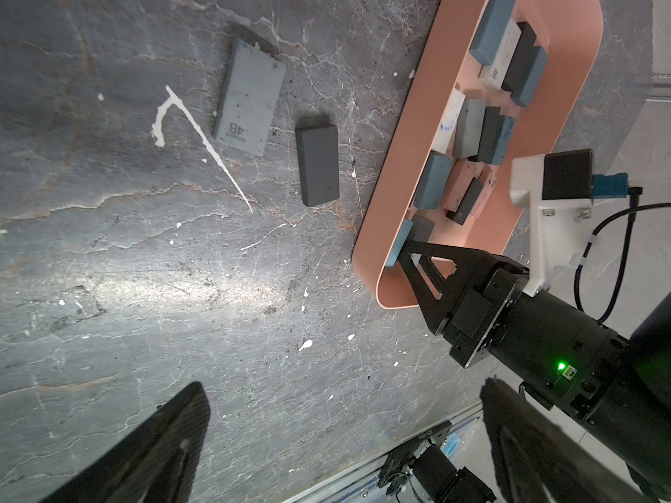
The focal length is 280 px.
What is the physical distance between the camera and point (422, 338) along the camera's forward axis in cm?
36.7

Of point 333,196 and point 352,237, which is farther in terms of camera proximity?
point 352,237

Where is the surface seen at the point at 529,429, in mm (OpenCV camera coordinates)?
(50, 43, 72)

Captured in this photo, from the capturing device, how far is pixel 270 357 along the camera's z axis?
228 millimetres

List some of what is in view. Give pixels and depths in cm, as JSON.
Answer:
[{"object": "flat grey eraser", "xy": [250, 93], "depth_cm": 13.6}, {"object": "storage box", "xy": [410, 143], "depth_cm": 18.8}, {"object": "dark eraser", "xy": [318, 164], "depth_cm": 17.4}]

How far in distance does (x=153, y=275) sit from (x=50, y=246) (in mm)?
41

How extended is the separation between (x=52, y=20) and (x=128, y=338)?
136 mm

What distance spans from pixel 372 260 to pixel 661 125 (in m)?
0.74

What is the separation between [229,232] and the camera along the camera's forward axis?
6.60 inches

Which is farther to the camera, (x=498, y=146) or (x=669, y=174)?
(x=669, y=174)

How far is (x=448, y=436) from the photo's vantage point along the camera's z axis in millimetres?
600

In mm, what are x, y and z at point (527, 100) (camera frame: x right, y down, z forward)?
(189, -139, 264)

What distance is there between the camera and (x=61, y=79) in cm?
10.8

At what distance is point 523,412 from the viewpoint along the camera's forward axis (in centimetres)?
7.6

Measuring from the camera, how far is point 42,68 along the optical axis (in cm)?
10.4

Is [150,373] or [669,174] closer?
[150,373]

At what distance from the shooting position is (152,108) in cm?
12.6
